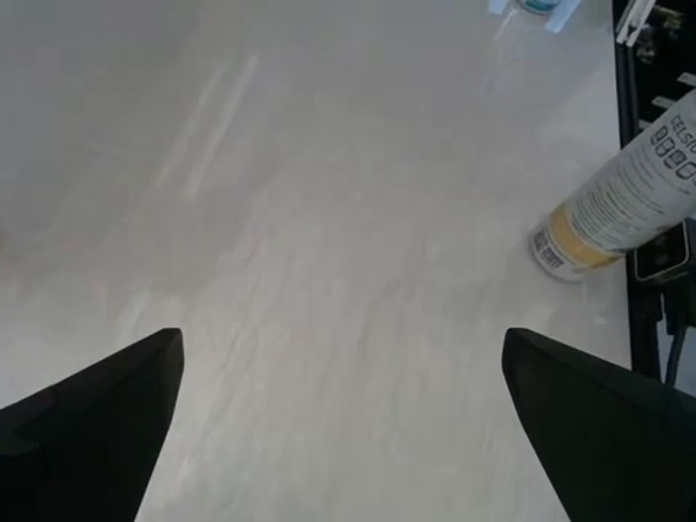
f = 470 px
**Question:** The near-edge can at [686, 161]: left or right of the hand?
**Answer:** Going by the photo, right.

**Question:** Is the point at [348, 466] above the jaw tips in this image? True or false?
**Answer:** False.

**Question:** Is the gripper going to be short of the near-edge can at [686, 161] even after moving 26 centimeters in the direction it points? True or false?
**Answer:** False.

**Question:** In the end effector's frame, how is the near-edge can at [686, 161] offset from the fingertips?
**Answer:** Shift 20.3 centimeters right, 2.2 centimeters up and 16.2 centimeters forward.

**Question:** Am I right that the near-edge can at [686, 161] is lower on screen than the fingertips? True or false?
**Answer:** False.

